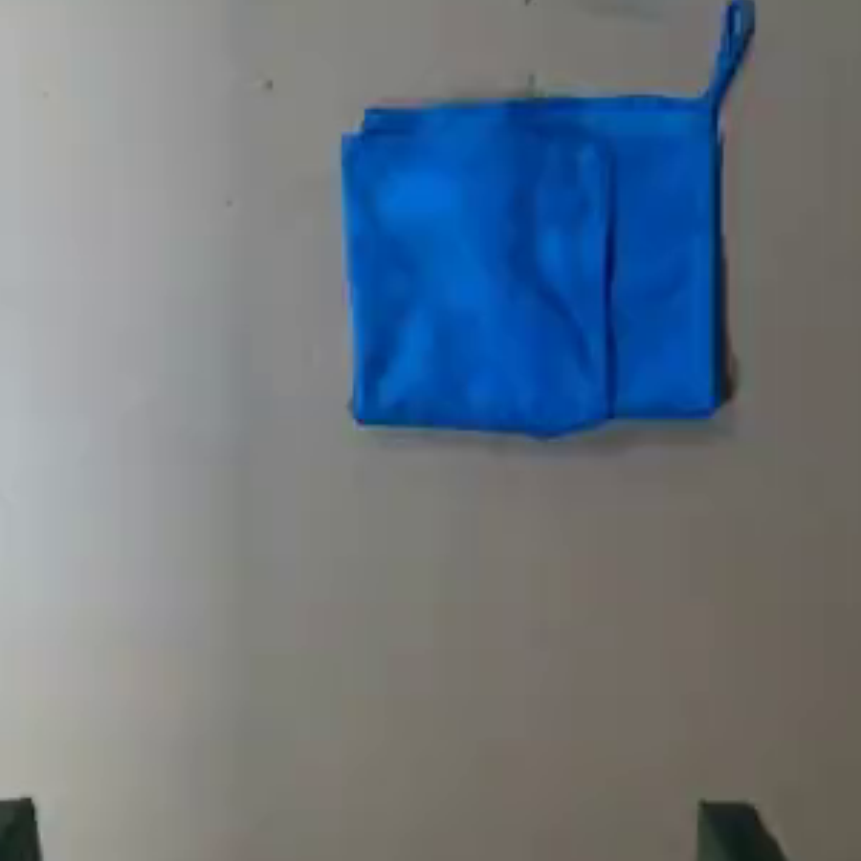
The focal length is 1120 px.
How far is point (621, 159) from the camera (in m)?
0.50
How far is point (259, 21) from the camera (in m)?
0.50
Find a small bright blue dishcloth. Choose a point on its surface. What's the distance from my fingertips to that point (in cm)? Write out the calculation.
Where the fingertips would meet: pixel (376, 813), depth ≈ 15.6 cm
Small bright blue dishcloth: pixel (532, 239), depth ≈ 50.2 cm
Ahead = object depth - fingertip depth = 50.2 - 15.6 = 34.6 cm
Right of the fingertips ≈ 5.1 cm
Down from the fingertips ≈ -13.8 cm
Straight-line distance = sqrt(ahead^2 + right^2 + down^2) = sqrt(34.6^2 + 5.1^2 + (-13.8)^2) = 37.6 cm
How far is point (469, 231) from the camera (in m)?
0.50
